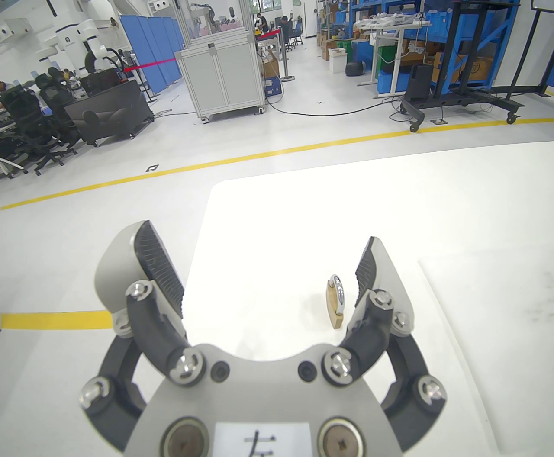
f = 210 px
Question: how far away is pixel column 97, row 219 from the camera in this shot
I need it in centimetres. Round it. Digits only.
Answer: 182

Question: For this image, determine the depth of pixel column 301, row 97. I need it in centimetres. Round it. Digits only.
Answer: 312

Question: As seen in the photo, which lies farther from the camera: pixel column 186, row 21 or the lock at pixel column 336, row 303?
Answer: pixel column 186, row 21

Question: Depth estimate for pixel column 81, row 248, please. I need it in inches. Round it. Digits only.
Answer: 62

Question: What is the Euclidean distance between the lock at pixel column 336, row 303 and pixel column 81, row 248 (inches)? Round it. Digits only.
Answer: 83

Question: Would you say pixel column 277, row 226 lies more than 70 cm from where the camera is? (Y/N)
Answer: N

